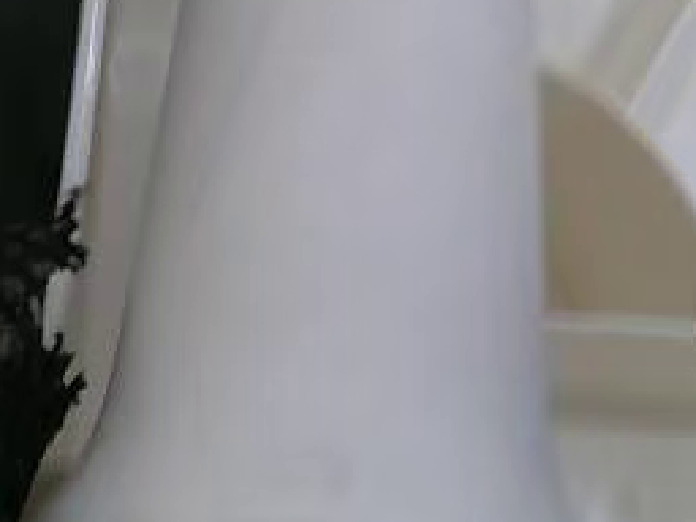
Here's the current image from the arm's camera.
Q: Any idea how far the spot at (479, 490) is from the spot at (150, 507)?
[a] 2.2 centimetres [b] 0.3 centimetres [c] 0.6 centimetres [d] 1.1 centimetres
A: [a] 2.2 centimetres
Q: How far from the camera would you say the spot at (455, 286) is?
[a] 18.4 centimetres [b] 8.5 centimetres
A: [b] 8.5 centimetres
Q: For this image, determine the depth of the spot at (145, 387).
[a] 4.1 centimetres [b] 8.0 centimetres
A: [b] 8.0 centimetres
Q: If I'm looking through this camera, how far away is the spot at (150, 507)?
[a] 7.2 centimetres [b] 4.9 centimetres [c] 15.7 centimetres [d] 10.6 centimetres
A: [a] 7.2 centimetres
